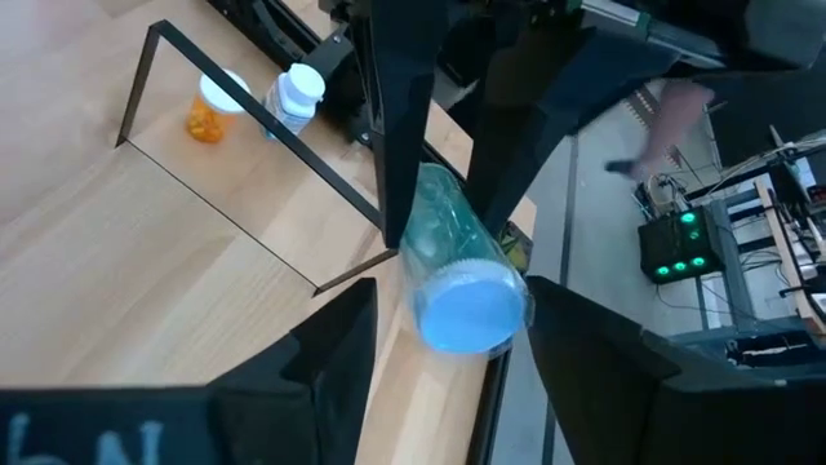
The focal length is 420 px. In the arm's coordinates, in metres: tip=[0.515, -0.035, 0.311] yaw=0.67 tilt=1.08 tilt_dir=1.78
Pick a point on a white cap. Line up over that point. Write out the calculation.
White cap: pixel (471, 308)
Going straight down, the gripper lands at: (453, 301)
Gap right in the image ≈ 0.000 m
Gap up in the image ≈ -0.004 m
Image right, in the arm's axes = (cos(yaw), sin(yaw)) = (cos(0.67), sin(0.67)) = (0.784, 0.621)
Image up, in the arm's axes = (-sin(yaw), cos(yaw)) = (-0.621, 0.784)
Move = gap right × image right + gap up × image up = 0.000 × (0.784, 0.621) + (-0.004) × (-0.621, 0.784) = (0.002, -0.003) m
Target = tip + move = (0.515, -0.035) + (0.002, -0.003) = (0.517, -0.038) m
Distance to move = √(0.002² + (-0.003)²) = 0.004 m
Lined up before moving (within 0.02 m)? 0.004 < 0.02, so yes
